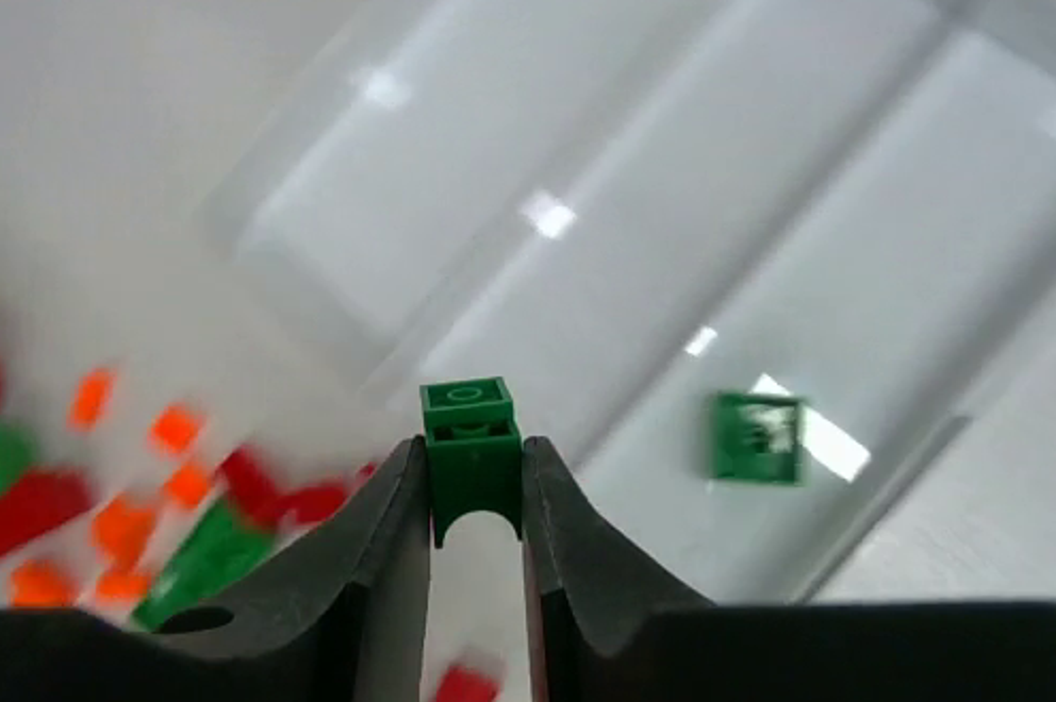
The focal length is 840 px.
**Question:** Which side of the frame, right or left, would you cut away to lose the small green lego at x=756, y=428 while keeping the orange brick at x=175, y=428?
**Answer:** Right.

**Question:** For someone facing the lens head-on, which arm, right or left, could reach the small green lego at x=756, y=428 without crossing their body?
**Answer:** Left.

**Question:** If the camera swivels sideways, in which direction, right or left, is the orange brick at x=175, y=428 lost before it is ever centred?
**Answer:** Right.

